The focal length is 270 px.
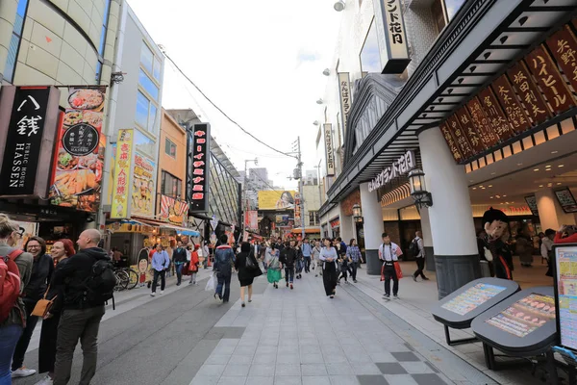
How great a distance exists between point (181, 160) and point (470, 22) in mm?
21513

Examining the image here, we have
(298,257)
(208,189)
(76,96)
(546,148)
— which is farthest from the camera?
(208,189)

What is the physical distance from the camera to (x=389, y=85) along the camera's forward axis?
35.1ft

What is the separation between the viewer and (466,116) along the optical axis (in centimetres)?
638

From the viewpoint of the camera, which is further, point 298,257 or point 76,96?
point 298,257

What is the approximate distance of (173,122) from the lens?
2089cm

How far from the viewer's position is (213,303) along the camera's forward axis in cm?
823

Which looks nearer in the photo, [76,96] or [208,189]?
[76,96]

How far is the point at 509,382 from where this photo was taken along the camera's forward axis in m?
3.26

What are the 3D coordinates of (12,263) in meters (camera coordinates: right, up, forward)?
(-2.78, -0.71, 2.74)

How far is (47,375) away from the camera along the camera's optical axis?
12.3ft

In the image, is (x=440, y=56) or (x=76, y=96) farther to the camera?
(x=76, y=96)

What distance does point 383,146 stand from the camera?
9094 millimetres

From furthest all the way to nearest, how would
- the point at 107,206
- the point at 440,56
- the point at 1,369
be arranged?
the point at 107,206
the point at 440,56
the point at 1,369

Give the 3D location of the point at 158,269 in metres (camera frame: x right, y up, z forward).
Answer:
(-4.81, -2.82, 10.09)

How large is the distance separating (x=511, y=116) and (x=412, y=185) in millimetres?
2930

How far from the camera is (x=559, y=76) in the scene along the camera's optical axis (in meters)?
4.18

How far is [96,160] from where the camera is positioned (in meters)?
9.68

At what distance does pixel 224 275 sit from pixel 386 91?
8.95 metres

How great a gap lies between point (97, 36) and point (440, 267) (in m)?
16.2

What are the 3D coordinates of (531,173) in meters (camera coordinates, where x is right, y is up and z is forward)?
(8.82, 0.68, 9.93)

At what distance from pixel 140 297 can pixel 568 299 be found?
11044mm

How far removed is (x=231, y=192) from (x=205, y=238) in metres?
16.7
